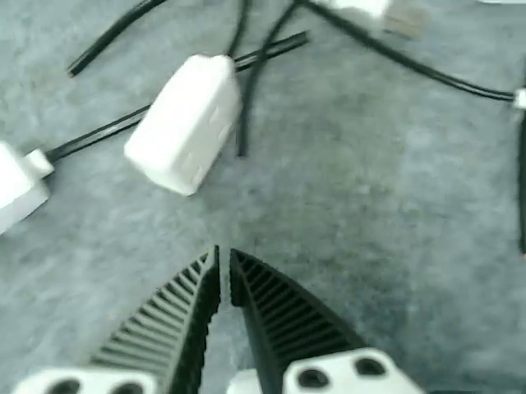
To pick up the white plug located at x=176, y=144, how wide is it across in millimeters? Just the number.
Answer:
32
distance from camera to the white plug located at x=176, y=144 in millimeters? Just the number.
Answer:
132
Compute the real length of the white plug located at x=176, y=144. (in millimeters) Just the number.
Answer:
57
